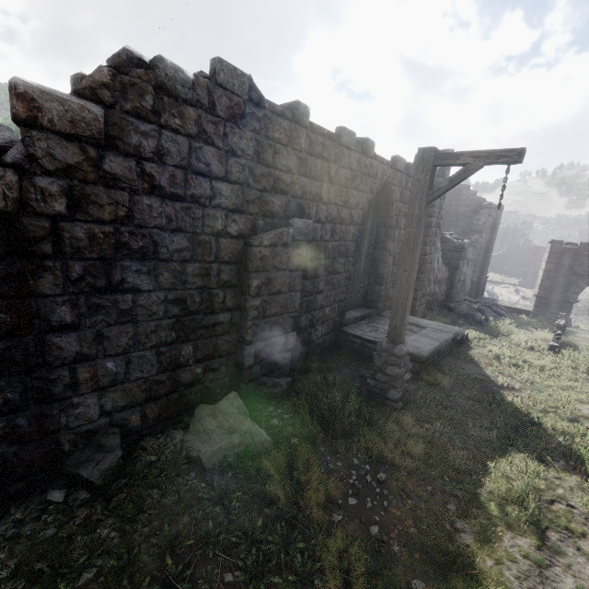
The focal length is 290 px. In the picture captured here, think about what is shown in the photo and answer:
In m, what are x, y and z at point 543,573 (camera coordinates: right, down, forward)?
(2.46, 2.76, 2.91)

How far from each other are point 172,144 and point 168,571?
4643 mm

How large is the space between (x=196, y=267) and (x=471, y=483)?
500 cm

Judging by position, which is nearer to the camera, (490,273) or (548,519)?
(548,519)

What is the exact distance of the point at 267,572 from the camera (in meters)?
2.75

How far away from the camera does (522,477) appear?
12.9ft

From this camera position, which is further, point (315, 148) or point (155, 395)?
point (315, 148)

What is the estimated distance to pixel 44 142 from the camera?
9.48 ft

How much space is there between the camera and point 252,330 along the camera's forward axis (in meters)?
5.27

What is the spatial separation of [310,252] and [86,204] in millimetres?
4140

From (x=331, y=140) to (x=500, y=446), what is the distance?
638 cm

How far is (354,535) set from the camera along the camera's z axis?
319cm

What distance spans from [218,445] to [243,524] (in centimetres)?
108

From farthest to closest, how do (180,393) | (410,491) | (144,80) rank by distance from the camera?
(180,393)
(410,491)
(144,80)

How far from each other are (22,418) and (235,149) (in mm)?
4305

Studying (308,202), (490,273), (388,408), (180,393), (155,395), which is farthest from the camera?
(490,273)

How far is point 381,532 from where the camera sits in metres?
3.35

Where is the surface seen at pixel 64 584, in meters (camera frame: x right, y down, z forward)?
(-2.04, 2.58, 2.62)

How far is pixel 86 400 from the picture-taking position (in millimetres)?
3656

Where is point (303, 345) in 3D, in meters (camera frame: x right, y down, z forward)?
(0.21, 1.22, 7.02)

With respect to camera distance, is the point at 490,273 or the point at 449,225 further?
the point at 490,273

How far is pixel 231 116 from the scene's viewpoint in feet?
14.2

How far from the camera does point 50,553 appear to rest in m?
2.85
